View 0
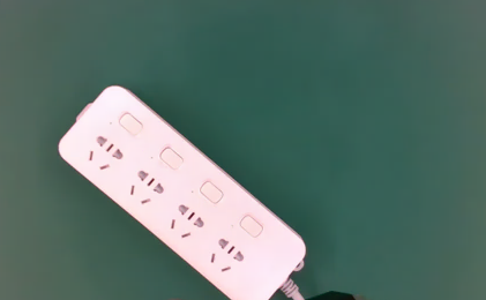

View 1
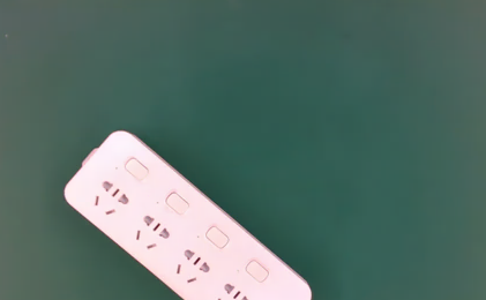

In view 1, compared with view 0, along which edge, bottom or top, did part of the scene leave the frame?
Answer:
bottom
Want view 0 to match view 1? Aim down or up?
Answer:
up
